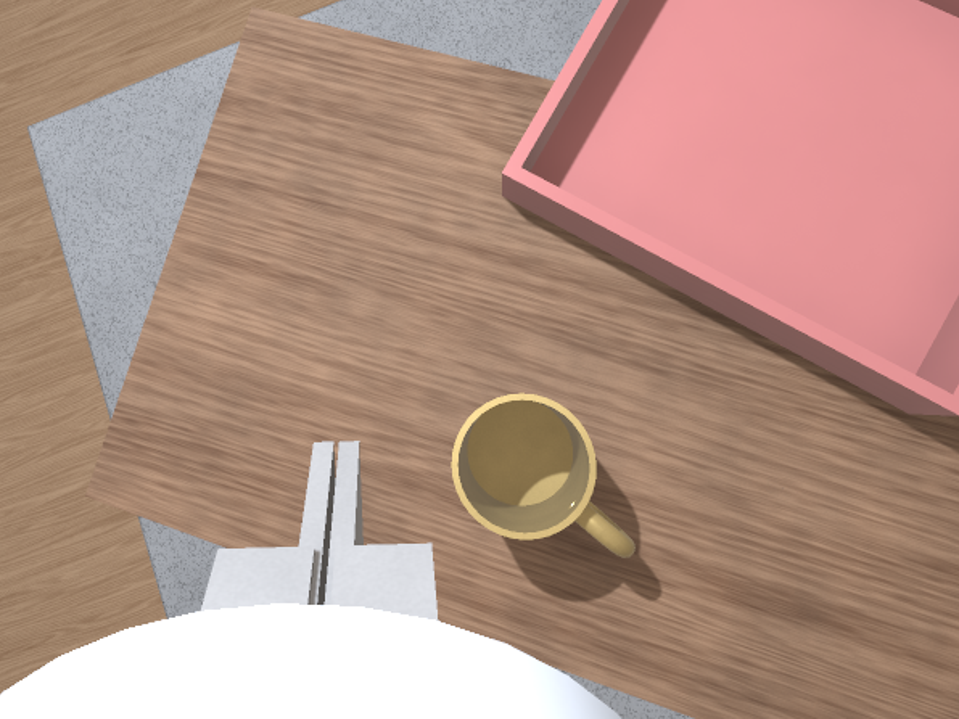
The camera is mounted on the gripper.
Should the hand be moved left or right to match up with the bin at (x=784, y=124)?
Right.

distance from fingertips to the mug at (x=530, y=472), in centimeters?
33.1 centimeters.

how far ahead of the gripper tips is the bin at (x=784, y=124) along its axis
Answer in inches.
13.5 inches.

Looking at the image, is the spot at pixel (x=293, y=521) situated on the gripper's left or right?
Left.

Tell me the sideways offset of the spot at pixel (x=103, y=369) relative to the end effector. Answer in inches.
6.6 inches to the left.

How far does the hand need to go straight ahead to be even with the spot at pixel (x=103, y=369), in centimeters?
33.0 centimeters.

